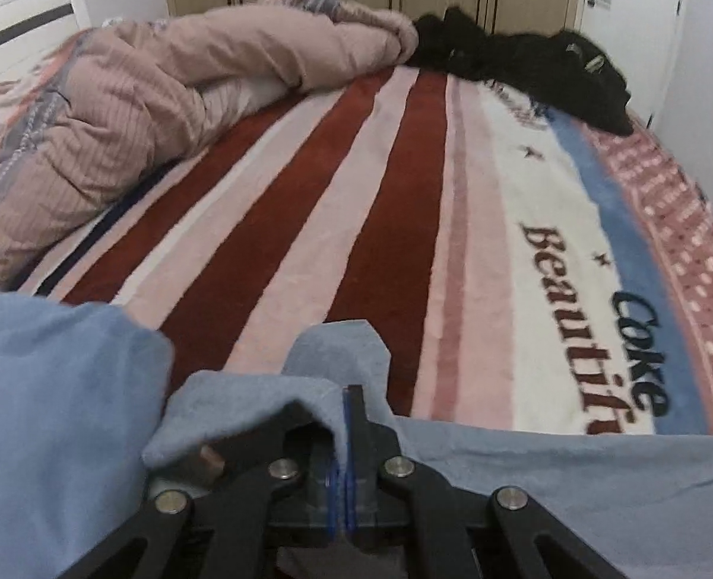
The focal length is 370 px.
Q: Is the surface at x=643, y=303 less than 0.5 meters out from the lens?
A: Yes
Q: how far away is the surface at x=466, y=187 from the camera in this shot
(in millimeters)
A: 413 millimeters
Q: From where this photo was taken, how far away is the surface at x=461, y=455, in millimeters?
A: 197 millimeters
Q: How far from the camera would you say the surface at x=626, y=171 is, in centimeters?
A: 49.1 centimeters
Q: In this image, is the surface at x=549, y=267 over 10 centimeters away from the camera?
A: Yes
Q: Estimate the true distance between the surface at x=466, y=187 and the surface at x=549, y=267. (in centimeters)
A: 14.6 centimeters
